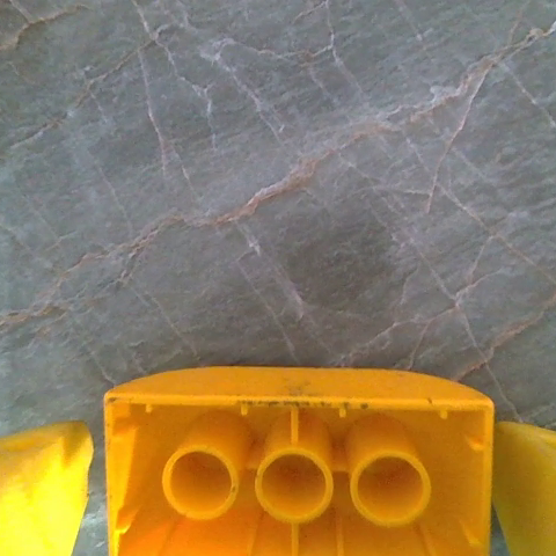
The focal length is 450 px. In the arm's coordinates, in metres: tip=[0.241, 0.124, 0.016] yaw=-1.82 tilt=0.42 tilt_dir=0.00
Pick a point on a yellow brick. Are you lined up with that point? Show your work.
Yellow brick: at (295, 458)
Where the gripper would land: (290, 444)
Offset right in the image ≈ 0.001 m
Offset up in the image ≈ 0.002 m
Image right, in the arm's axes = (cos(yaw), sin(yaw)) = (cos(-1.82), sin(-1.82)) = (-0.247, -0.969)
Image up, in the arm's axes = (-sin(yaw), cos(yaw)) = (0.969, -0.247)
Move = offset right × image right + offset up × image up = 0.001 × (-0.247, -0.969) + 0.002 × (0.969, -0.247) = (0.002, -0.001) m
Target = tip + move = (0.241, 0.124) + (0.002, -0.001) = (0.243, 0.123) m
Length of the move = √(0.002² + (-0.001)²) = 0.002 m
Lined up (within 0.02 m)? 0.002 < 0.02, so yes
